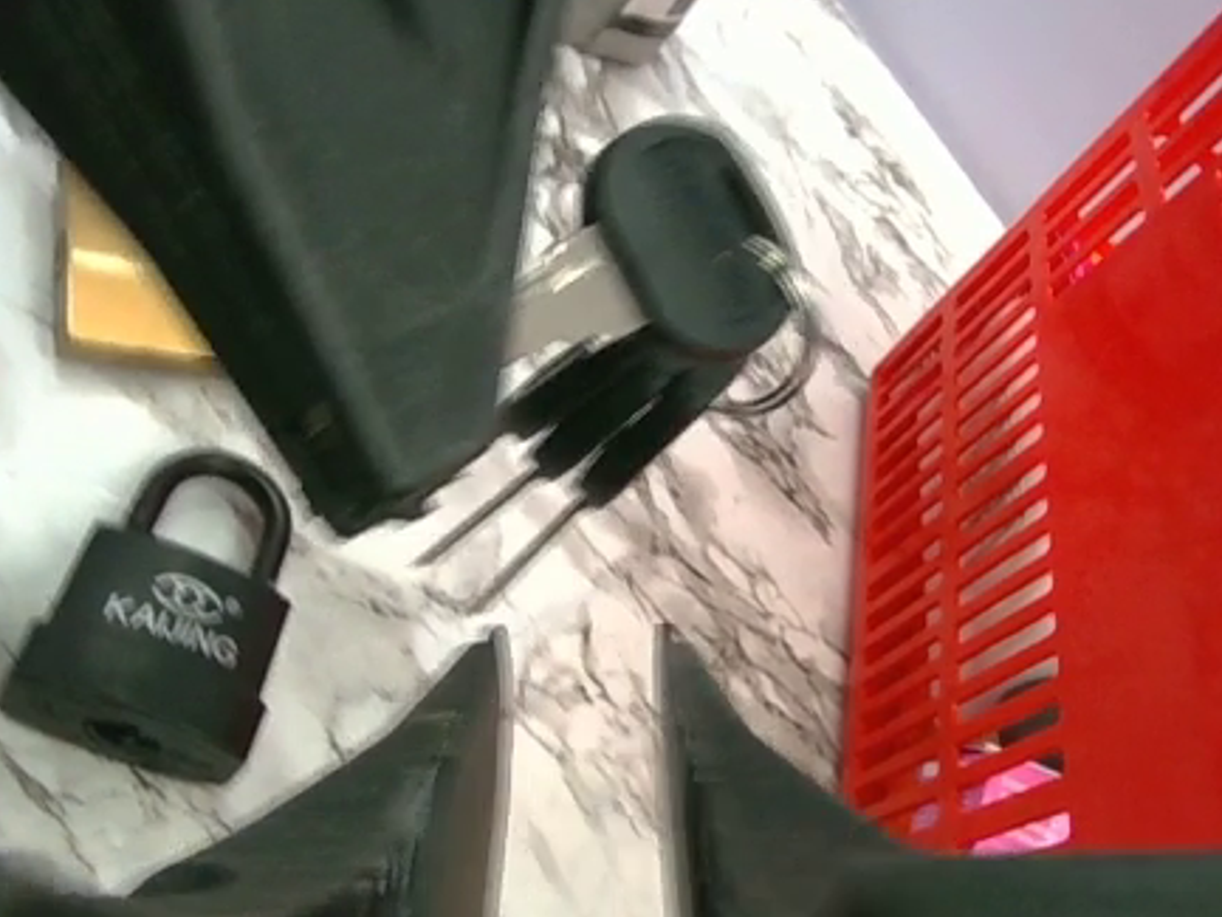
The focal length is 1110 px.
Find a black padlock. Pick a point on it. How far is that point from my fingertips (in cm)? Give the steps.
Where the fingertips would meet: at (580, 674), depth: about 14.9 cm
Black padlock: at (150, 613), depth: about 26.2 cm
Ahead = object depth - fingertip depth = 26.2 - 14.9 = 11.3 cm
Right of the fingertips: about -10.7 cm
Down from the fingertips: about 0.1 cm
Straight-line distance = sqrt(ahead^2 + right^2 + down^2) = sqrt(11.3^2 + (-10.7)^2 + 0.1^2) = 15.6 cm
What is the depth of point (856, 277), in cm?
56.4
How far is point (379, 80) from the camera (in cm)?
8.7
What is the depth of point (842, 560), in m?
0.456
